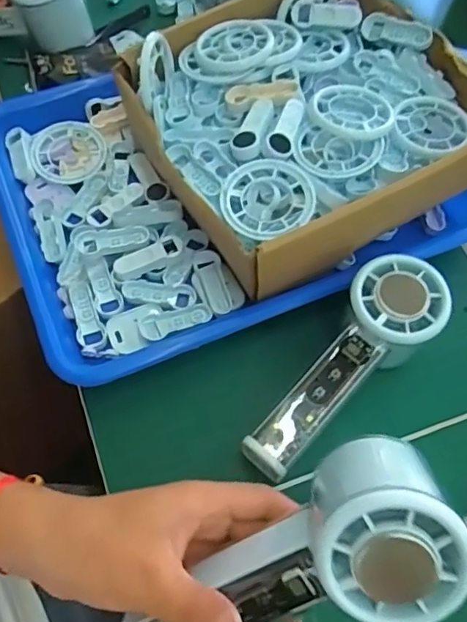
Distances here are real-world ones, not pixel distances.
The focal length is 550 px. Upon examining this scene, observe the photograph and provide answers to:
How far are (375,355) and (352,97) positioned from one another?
178 mm

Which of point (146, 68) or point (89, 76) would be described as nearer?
point (146, 68)

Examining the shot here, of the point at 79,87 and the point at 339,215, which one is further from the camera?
the point at 79,87

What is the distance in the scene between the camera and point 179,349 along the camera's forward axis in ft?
1.124

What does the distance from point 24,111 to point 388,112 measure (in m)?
0.276

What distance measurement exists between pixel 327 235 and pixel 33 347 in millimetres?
363

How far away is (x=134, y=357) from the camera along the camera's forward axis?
33.6 cm

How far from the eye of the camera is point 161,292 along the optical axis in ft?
1.253

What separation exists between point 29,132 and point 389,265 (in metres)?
0.301

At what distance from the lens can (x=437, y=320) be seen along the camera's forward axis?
12.63 inches

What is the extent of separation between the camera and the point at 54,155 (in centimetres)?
42.9

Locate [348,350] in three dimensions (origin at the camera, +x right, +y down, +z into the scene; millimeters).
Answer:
(68, 23, 327)

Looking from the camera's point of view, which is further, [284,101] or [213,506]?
[284,101]

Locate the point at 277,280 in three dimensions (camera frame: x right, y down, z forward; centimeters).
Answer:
(2.8, -1.9, 35.4)

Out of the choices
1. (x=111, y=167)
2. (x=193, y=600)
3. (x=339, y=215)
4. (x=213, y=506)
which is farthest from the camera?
(x=111, y=167)

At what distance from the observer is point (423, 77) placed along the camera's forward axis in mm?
392

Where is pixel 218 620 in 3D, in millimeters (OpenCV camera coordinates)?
(-6, 121, 214)

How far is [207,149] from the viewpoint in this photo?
1.179ft

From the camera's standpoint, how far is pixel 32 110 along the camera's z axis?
1.410 feet

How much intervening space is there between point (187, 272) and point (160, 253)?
2.4 centimetres

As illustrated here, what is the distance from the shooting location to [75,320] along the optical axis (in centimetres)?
36.9

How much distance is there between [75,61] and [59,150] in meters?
0.078

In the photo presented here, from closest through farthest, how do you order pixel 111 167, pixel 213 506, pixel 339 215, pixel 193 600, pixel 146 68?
1. pixel 193 600
2. pixel 213 506
3. pixel 339 215
4. pixel 146 68
5. pixel 111 167
